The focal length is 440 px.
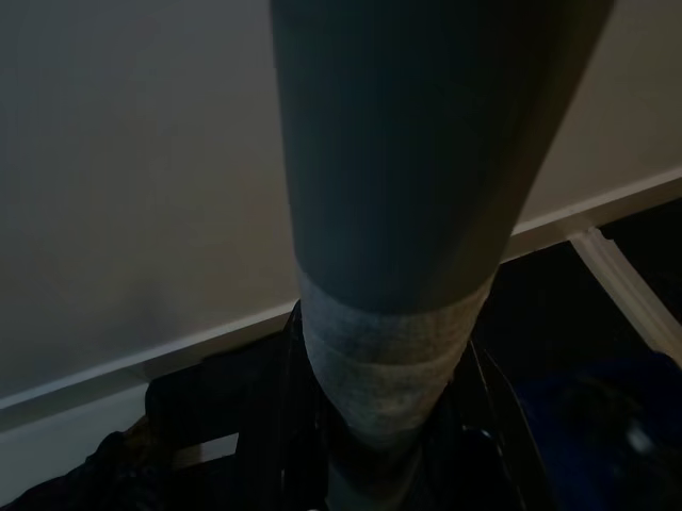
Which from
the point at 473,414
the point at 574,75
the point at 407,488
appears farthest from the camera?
the point at 407,488

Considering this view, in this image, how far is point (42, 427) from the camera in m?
0.770

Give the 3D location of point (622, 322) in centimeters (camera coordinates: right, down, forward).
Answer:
(48.7, 11.8, 74.8)

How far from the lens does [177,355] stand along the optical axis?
75.1 cm

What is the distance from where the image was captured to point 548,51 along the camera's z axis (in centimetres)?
3.9

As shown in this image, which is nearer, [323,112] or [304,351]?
[323,112]

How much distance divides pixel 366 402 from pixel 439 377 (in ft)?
0.037

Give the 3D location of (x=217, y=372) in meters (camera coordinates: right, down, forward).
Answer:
(-0.219, 0.206, 0.756)

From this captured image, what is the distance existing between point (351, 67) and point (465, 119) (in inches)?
0.48

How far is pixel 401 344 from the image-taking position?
0.055 metres

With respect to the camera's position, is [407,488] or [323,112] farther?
[407,488]

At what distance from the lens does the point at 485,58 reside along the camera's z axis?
0.127 ft

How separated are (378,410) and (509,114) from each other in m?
0.044

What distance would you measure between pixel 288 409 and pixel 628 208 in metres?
0.937

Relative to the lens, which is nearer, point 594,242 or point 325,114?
point 325,114

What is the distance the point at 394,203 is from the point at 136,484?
79.5 cm

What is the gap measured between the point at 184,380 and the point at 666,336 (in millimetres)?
842

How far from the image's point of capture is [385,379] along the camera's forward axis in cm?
5.9

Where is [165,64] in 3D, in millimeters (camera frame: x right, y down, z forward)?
(-143, -154, 348)

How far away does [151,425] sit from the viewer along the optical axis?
2.420 ft

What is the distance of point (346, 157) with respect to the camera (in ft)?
0.157

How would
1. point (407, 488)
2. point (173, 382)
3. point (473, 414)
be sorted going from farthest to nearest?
point (173, 382) > point (407, 488) > point (473, 414)

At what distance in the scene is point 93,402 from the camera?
0.785 metres
